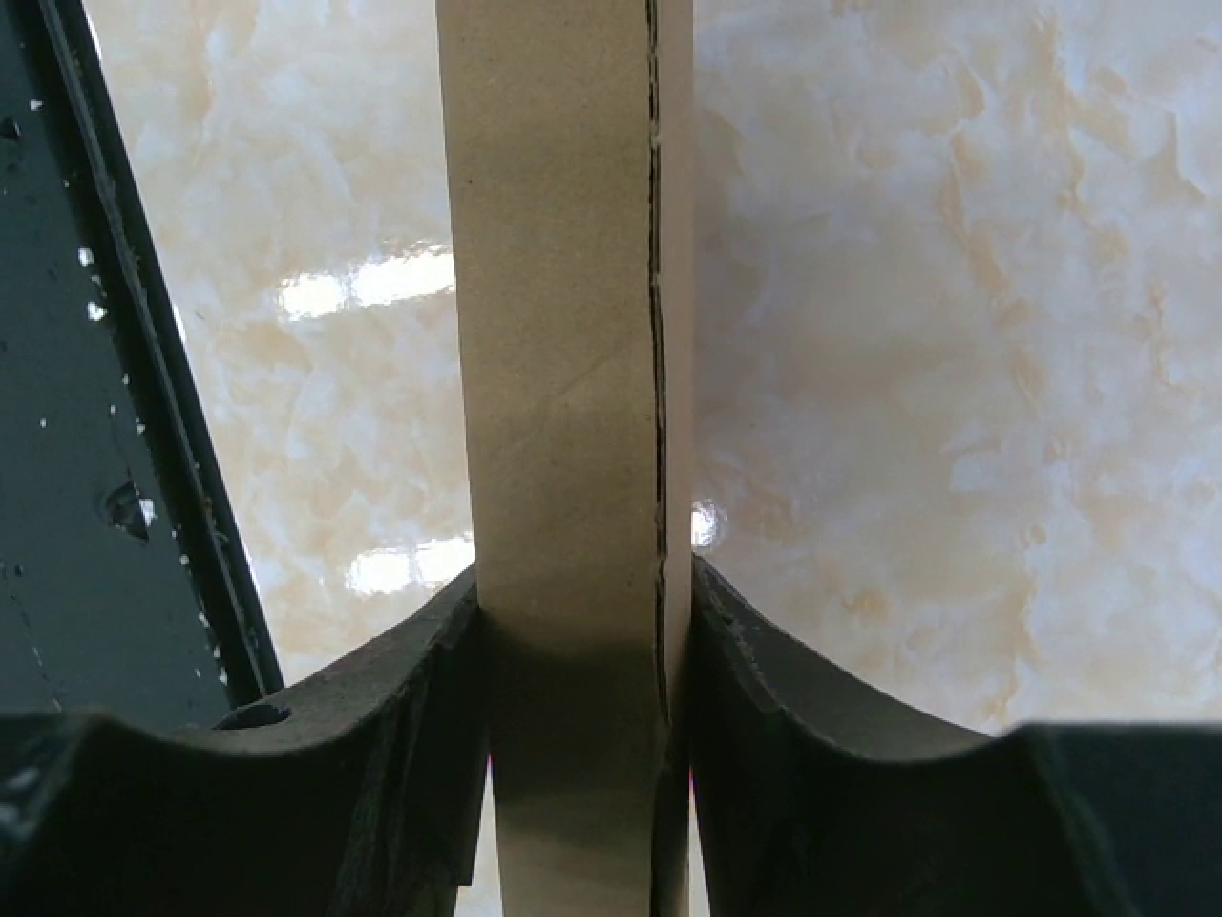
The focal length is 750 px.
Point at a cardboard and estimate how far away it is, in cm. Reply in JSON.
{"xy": [566, 94], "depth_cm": 9.4}
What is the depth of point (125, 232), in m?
0.232
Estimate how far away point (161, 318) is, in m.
0.239
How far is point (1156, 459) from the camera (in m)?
0.234
